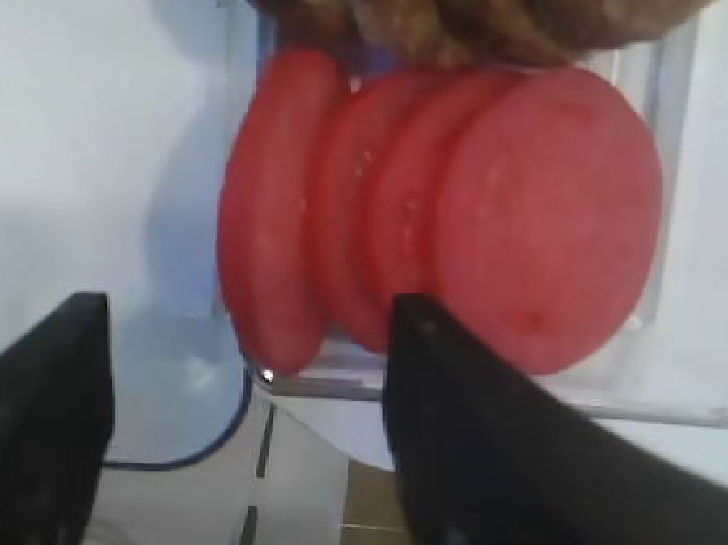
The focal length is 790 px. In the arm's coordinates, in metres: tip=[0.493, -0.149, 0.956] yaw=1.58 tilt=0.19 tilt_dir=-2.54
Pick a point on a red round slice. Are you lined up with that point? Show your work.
Red round slice: pixel (356, 135)
Where the gripper would land: (276, 279)
Error right in the picture: about 0.017 m
Error up in the picture: about 0.029 m
Picture right, in the arm's axes = (cos(yaw), sin(yaw)) = (cos(1.58), sin(1.58)) = (-0.009, 1.000)
Picture up, in the arm's axes = (-sin(yaw), cos(yaw)) = (-1.000, -0.009)
Move = error right * picture right + error up * picture up = 0.017 * (-0.009, 1.000) + 0.029 * (-1.000, -0.009) = (-0.029, 0.017) m
New position = tip + move = (0.493, -0.149) + (-0.029, 0.017) = (0.464, -0.132) m
Distance to move = sqrt((-0.029)^2 + 0.017^2) = 0.034 m
Lined up (within 0.02 m)? 0.034 >= 0.02, so no
